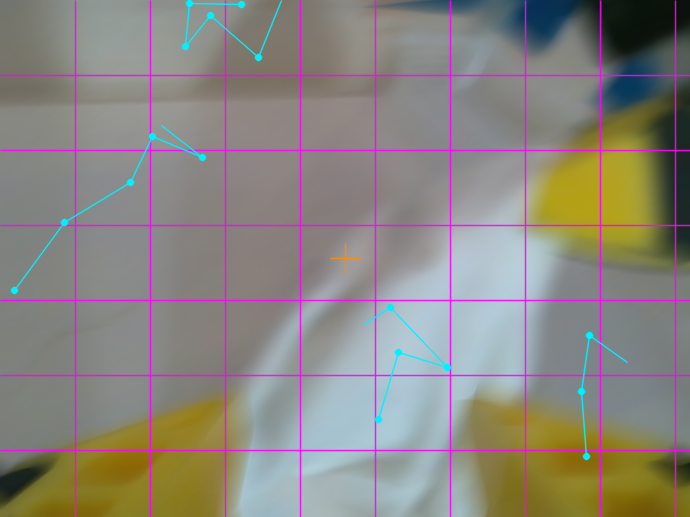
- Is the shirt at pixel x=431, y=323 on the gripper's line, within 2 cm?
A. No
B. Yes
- A. No
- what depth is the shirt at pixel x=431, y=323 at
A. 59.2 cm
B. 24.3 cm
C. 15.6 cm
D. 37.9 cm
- C. 15.6 cm
